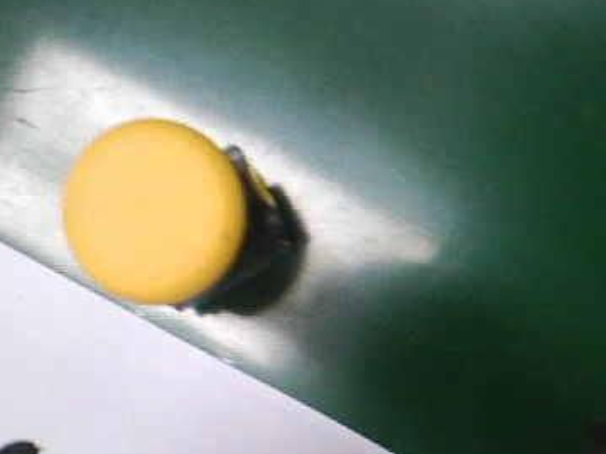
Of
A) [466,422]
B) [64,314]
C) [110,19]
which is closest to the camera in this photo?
[466,422]

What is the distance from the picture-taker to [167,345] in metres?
0.31

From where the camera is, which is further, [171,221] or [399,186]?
[399,186]

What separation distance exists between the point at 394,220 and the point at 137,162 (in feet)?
0.35

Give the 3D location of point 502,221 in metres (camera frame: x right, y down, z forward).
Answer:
(0.056, -0.001, 0.236)

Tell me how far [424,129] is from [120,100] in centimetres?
9.0

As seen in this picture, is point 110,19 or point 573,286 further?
point 110,19

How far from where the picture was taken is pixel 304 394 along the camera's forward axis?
23.8 centimetres

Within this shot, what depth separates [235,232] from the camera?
0.15m

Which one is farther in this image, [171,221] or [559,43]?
[559,43]

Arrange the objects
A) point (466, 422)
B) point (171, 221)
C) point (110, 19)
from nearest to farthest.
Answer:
1. point (171, 221)
2. point (466, 422)
3. point (110, 19)

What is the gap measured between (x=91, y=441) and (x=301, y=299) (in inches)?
4.90

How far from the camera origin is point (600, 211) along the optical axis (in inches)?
9.19

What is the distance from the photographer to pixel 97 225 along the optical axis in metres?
0.15

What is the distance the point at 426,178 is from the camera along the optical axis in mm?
239

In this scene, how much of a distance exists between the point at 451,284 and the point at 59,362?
162 mm

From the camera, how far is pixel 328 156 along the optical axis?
0.796ft

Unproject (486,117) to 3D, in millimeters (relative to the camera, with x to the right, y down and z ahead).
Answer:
(52, -31, 239)

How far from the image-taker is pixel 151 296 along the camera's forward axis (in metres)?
0.15

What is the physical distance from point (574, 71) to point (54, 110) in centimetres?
15.2

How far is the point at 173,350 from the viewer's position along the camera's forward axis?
0.31 metres

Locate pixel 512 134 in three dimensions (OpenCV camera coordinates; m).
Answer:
(0.059, -0.026, 0.238)

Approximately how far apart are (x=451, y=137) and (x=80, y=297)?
160 millimetres
